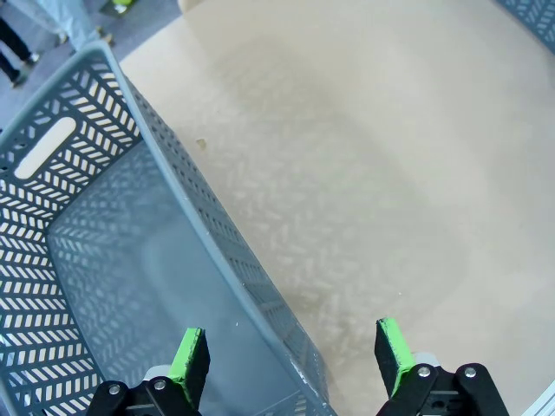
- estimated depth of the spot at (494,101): 24.7 cm
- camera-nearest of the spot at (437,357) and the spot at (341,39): the spot at (437,357)
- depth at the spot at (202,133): 29.2 cm
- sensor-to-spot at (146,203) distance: 28.1 cm
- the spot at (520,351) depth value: 19.7 cm
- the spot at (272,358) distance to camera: 23.4 cm
